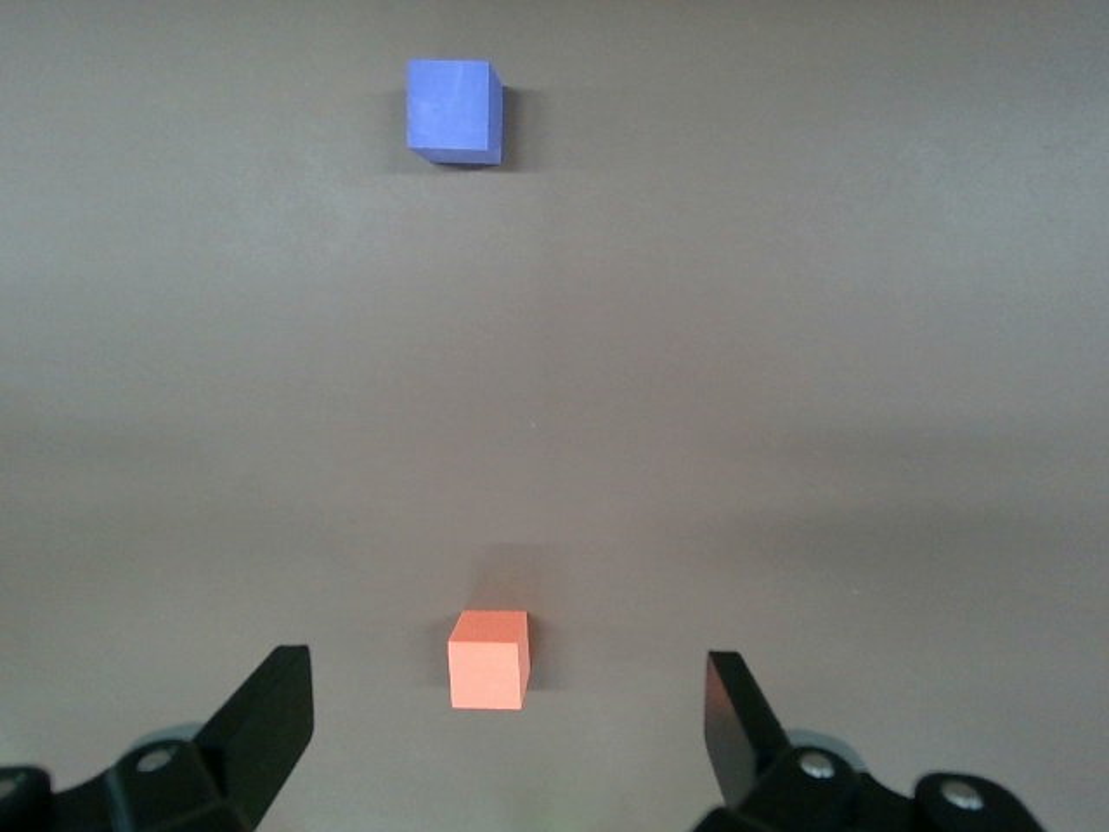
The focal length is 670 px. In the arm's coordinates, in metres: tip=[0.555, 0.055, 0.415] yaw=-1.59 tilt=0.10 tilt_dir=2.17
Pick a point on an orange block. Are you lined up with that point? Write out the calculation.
Orange block: pixel (489, 659)
Going straight down, the gripper lands at: (582, 402)
Error right in the picture: about -0.078 m
Error up in the picture: about -0.213 m
Picture right, in the arm's axes = (cos(yaw), sin(yaw)) = (cos(-1.59), sin(-1.59)) = (-0.019, -1.000)
Picture up, in the arm's axes = (-sin(yaw), cos(yaw)) = (1.000, -0.019)
Move = error right * picture right + error up * picture up = -0.078 * (-0.019, -1.000) + (-0.213) * (1.000, -0.019) = (-0.212, 0.082) m
New position = tip + move = (0.555, 0.055) + (-0.212, 0.082) = (0.343, 0.137) m
Length of the move = sqrt((-0.212)^2 + 0.082^2) = 0.227 m
Lined up (within 0.02 m)? 0.227 >= 0.02, so no
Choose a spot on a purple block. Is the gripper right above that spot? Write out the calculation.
Purple block: pixel (454, 113)
Going straight down, the gripper lands at: (582, 402)
Error right in the picture: about -0.088 m
Error up in the picture: about 0.219 m
Picture right, in the arm's axes = (cos(yaw), sin(yaw)) = (cos(-1.59), sin(-1.59)) = (-0.019, -1.000)
Picture up, in the arm's axes = (-sin(yaw), cos(yaw)) = (1.000, -0.019)
Move = error right * picture right + error up * picture up = -0.088 * (-0.019, -1.000) + 0.219 * (1.000, -0.019) = (0.221, 0.084) m
New position = tip + move = (0.555, 0.055) + (0.221, 0.084) = (0.776, 0.139) m
Length of the move = sqrt(0.221^2 + 0.084^2) = 0.236 m
Lined up (within 0.02 m)? 0.236 >= 0.02, so no
